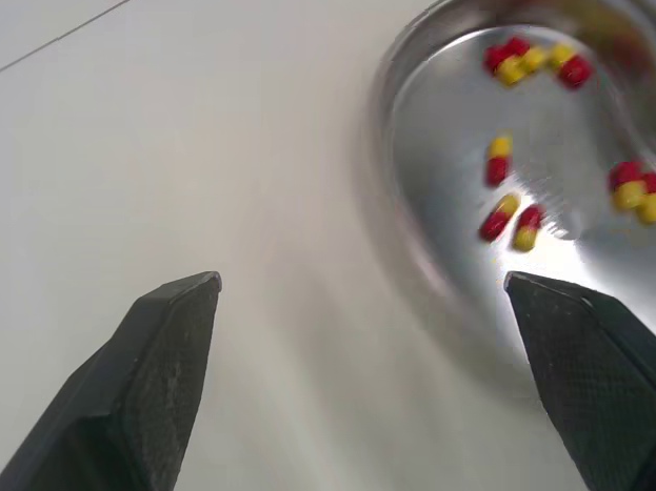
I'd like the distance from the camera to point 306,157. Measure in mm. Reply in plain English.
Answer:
From the viewpoint of this photo, point 306,157 is 186 millimeters away.
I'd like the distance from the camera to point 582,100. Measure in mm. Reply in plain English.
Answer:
From the viewpoint of this photo, point 582,100 is 177 millimeters away.
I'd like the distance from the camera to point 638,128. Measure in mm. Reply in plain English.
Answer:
From the viewpoint of this photo, point 638,128 is 166 millimeters away.
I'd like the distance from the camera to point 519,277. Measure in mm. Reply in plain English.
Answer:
From the viewpoint of this photo, point 519,277 is 96 millimeters away.
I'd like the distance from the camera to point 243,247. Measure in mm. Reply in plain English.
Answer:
From the viewpoint of this photo, point 243,247 is 176 millimeters away.
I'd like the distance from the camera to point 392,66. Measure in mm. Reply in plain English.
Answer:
From the viewpoint of this photo, point 392,66 is 171 millimeters away.
